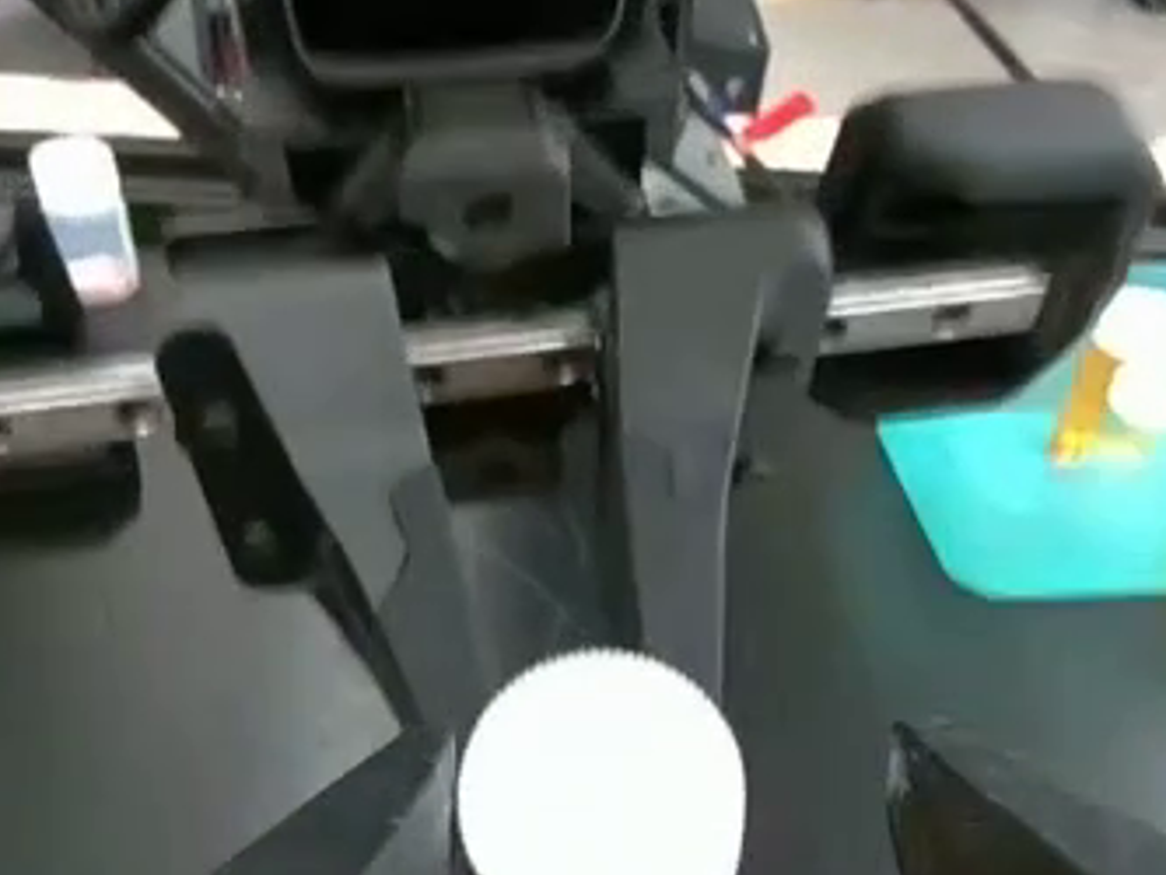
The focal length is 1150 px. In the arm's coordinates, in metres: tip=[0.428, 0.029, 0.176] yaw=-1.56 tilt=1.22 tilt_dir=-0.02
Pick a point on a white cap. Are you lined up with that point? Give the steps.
White cap: pixel (600, 789)
Spot straight below the gripper: (699, 780)
Error right in the image ≈ -0.009 m
Error up in the image ≈ -0.005 m
Image right, in the arm's axes = (cos(yaw), sin(yaw)) = (cos(-1.56), sin(-1.56)) = (0.011, -1.000)
Image up, in the arm's axes = (-sin(yaw), cos(yaw)) = (1.000, 0.011)
Move = error right × image right + error up × image up = -0.009 × (0.011, -1.000) + (-0.005) × (1.000, 0.011) = (-0.005, 0.009) m
New position = tip + move = (0.428, 0.029) + (-0.005, 0.009) = (0.423, 0.038) m
Distance to move = √((-0.005)² + 0.009²) = 0.010 m
Lined up (within 0.02 m)? 0.010 < 0.02, so yes
